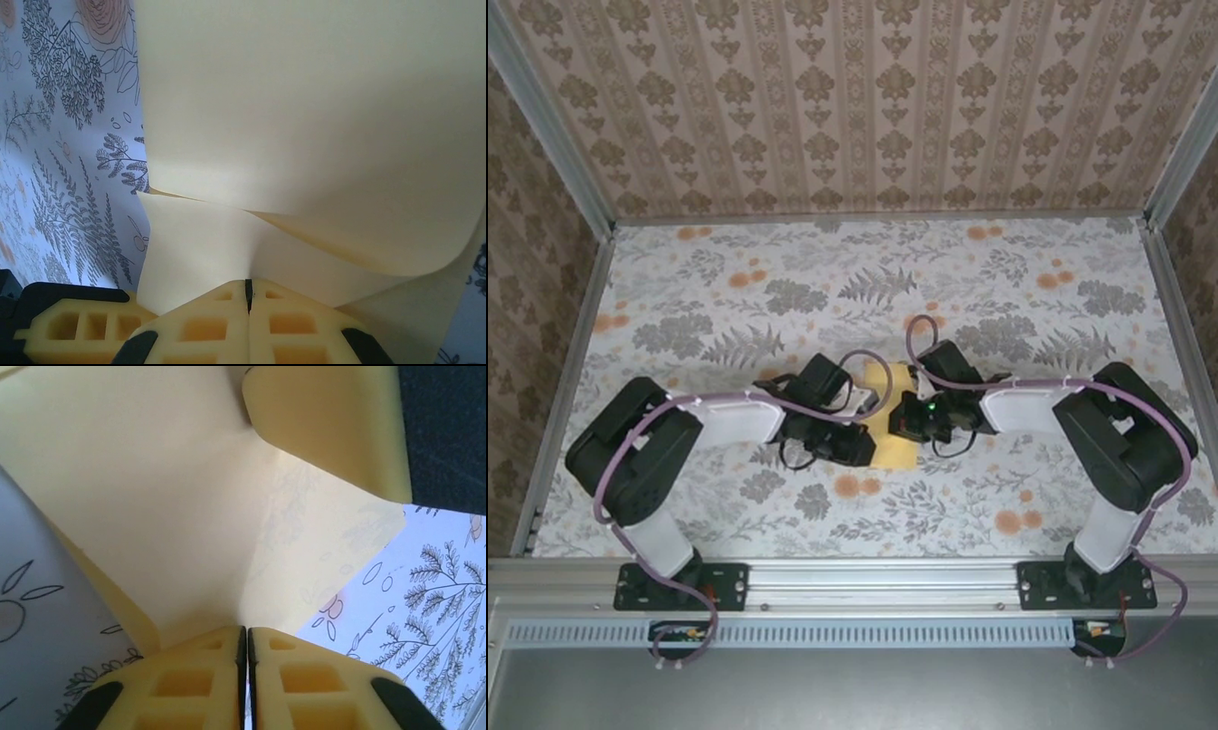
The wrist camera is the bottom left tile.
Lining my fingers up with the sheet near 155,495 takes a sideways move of 2.0cm left.
